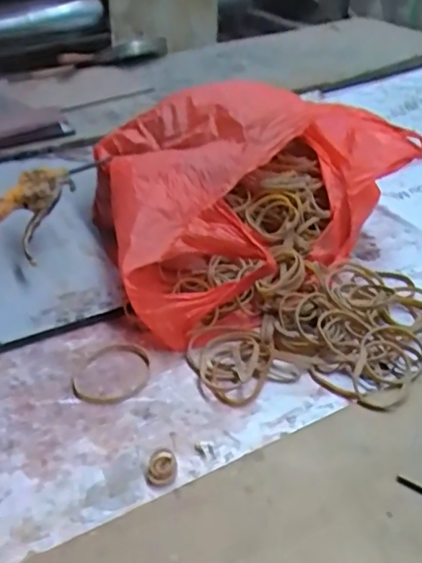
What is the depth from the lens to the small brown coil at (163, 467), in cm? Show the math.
Opposite edges: (161, 448), (161, 486)
Real span parallel to the image plane ≈ 2.7 cm
Span in the image = 486 − 448 = 38 px
Focal length ≈ 560 px
Depth = focal length × real span ÷ span in the image = 560 × 2.7 ÷ 38 = 39.8 cm
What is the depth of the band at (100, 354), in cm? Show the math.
Opposite edges: (71, 376), (150, 375)
Real span parallel to the image plane ≈ 6.6 cm
Span in the image = √((150 − 71)² + (376 − 375)²) = 79 px
Depth = focal length × real span ÷ span in the image = 560 × 6.6 ÷ 79 = 46.8 cm
